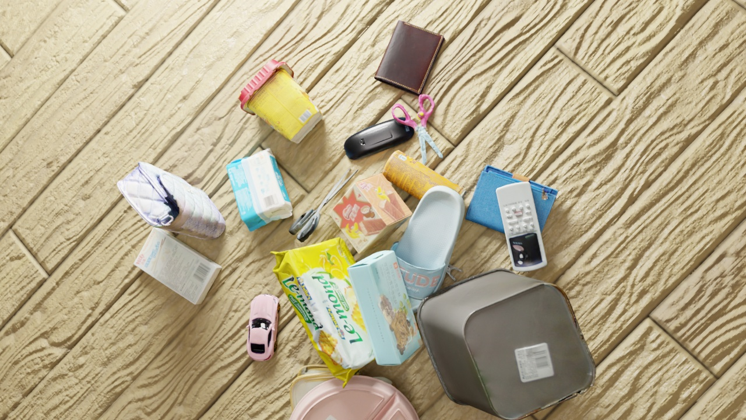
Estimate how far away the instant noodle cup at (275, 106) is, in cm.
99.3
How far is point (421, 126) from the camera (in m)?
0.97
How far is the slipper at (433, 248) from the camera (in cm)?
90.7
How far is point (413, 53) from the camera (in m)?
0.99
